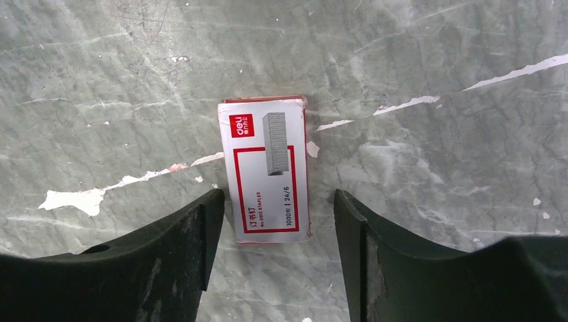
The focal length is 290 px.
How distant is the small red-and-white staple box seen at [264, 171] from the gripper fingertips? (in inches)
0.9 inches
